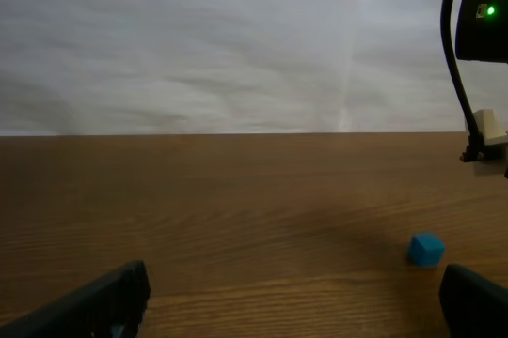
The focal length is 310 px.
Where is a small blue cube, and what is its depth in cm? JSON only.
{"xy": [425, 252], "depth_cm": 34.0}
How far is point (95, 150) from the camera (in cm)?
52.1
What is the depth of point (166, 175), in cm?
47.5
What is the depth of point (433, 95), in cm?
67.2
